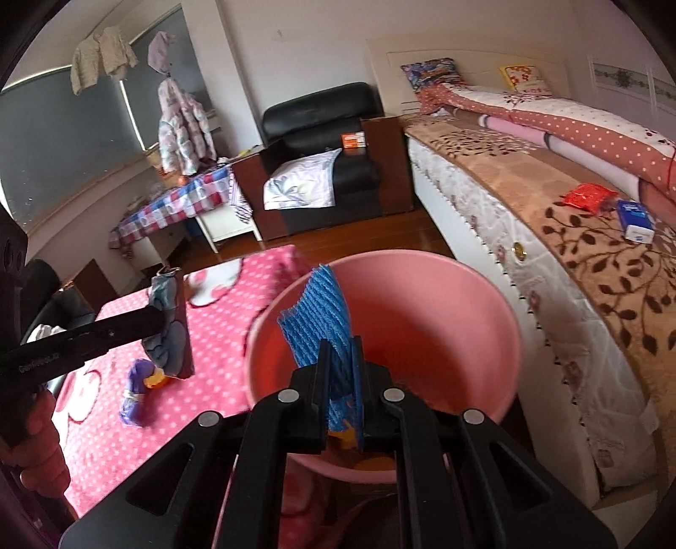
<question>Of the two, the spot at (152, 429) and the spot at (482, 185), which one is farther back? Answer in JSON.</question>
<answer>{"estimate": "spot at (482, 185)"}</answer>
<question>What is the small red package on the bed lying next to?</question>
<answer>A blue and white box</answer>
<question>As seen in the photo, which lies farther from the camera: the pink bucket located at (478, 312) or the blue cloth located at (321, 321)? Answer in JSON.</question>
<answer>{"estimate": "pink bucket"}</answer>
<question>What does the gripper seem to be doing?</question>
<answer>Moving a blue cloth into or out of a container</answer>
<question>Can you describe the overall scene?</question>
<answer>This is a bedroom with a bed along the right side, a black leather armchair against the far wall and clothes hanging near a window on the left. In the foreground, black gripper jaws hold a blue textured cloth over a large pink tub. A pink polka-dot cloth with a few items on it is to the left of the tub.</answer>
